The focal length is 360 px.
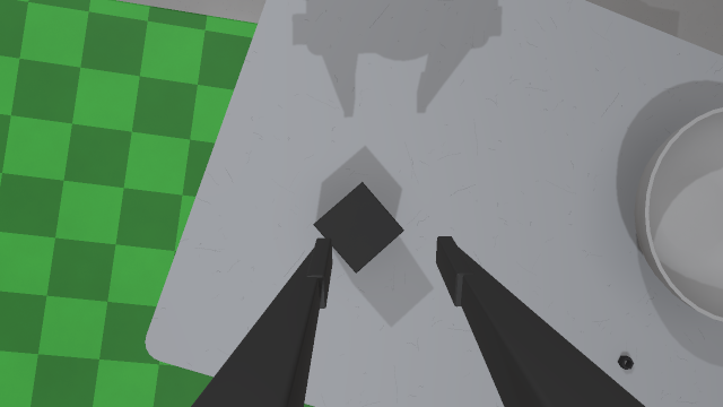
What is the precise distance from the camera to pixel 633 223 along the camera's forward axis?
314mm

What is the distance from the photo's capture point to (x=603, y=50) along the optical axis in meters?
0.315

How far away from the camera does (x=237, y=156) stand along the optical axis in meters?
0.287

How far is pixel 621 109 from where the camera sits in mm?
315

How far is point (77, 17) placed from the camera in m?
0.279

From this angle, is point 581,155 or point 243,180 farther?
point 581,155

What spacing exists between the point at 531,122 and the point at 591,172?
68 millimetres

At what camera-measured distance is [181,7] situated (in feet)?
2.990

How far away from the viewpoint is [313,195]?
0.291 m

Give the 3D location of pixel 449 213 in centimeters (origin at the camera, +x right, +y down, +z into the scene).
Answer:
(7.2, 0.8, 30.0)

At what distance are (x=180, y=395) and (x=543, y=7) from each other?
0.434 meters

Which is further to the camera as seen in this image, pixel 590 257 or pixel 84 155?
pixel 590 257

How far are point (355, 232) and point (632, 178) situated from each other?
0.824 ft

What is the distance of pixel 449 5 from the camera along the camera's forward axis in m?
0.303

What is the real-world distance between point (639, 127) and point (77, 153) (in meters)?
0.462

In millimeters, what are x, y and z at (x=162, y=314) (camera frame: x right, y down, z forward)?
(-154, 86, 279)
